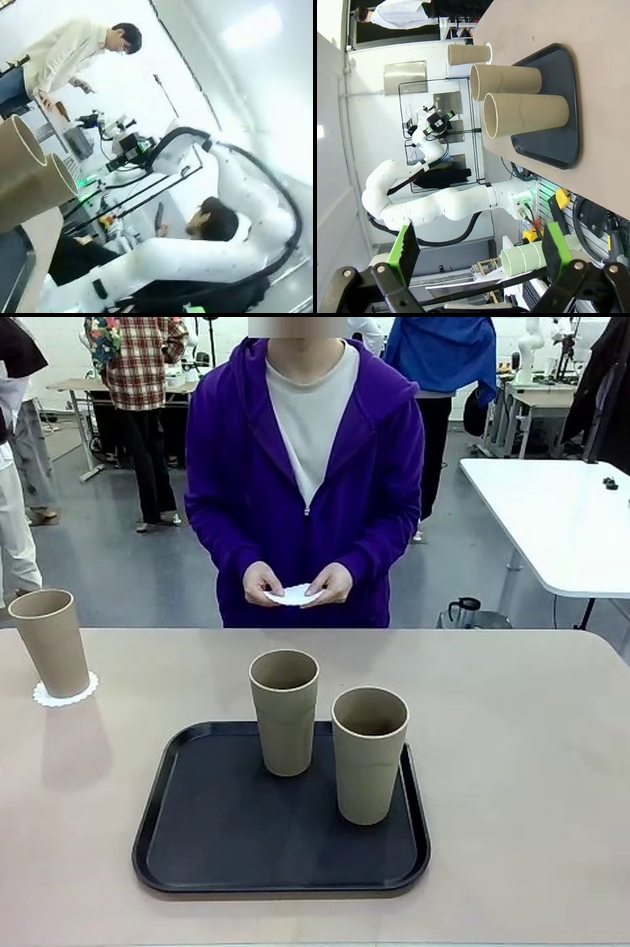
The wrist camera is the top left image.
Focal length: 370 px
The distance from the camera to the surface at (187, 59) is 3.86 m.
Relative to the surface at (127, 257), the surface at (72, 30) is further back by 1.31 m.
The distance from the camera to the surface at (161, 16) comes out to 3.72 m.
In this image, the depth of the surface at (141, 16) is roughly 3.41 m.
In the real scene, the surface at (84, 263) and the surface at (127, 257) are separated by 0.91 m, point to point.
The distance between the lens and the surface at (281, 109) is 3.35 m.
